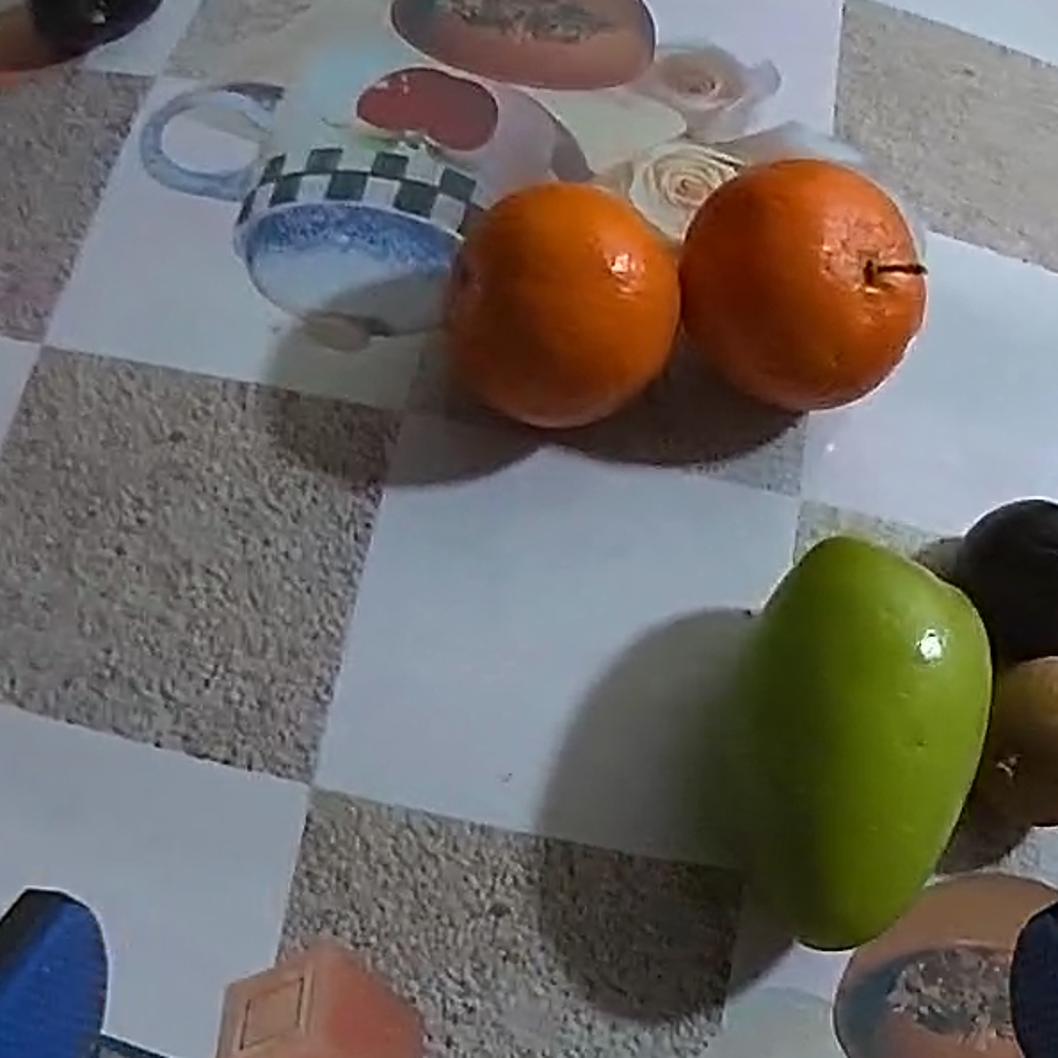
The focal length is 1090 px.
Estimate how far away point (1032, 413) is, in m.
0.19
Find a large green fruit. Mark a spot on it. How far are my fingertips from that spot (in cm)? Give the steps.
Where the fingertips would meet: at (545, 864), depth ≈ 13.1 cm
Large green fruit: at (870, 673), depth ≈ 13.5 cm
Ahead = object depth − fingertip depth = 13.5 − 13.1 = 0.4 cm
Right of the fingertips ≈ 4.1 cm
Down from the fingertips ≈ -2.3 cm
Total distance = √(ahead² + right² + down²) = √(0.4² + 4.1² + (-2.3)²) = 4.7 cm
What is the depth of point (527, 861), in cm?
15.8
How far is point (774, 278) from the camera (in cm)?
15.2
